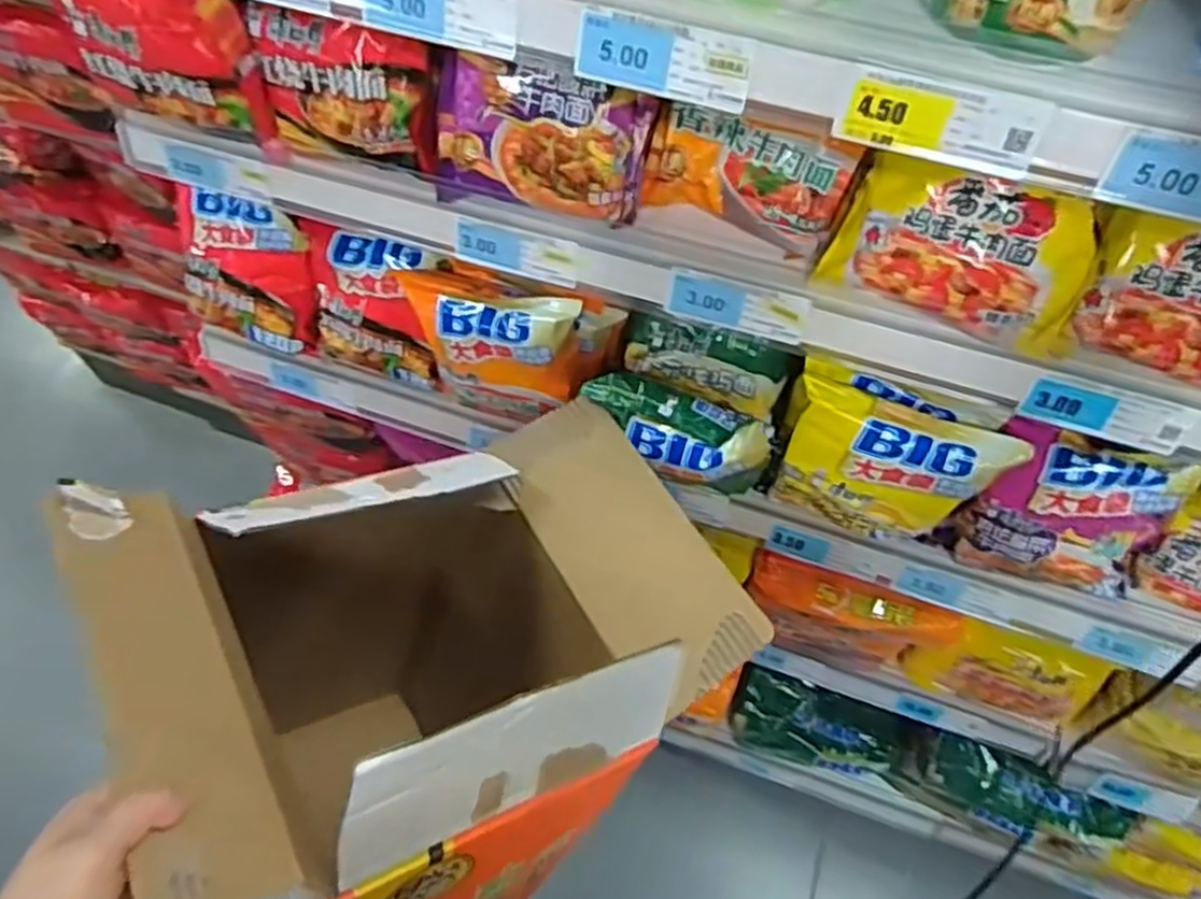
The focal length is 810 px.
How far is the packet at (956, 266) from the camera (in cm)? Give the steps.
Opposite edges: (847, 206), (1087, 290)
Physical size ≈ 16.4 cm
Apparent size = sqrt((1087 - 847)^2 + (290 - 206)^2) = 254 px
Distance = focal length * physical size / apparent size = 810 * 16.4 / 254 = 52.3 cm
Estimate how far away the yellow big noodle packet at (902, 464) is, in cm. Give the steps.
Opposite edges: (800, 380), (1029, 459)
Physical size ≈ 19.2 cm
Apparent size = sqrt((1029 - 800)^2 + (459 - 380)^2) = 242 px
Distance = focal length * physical size / apparent size = 810 * 19.2 / 242 = 64.3 cm
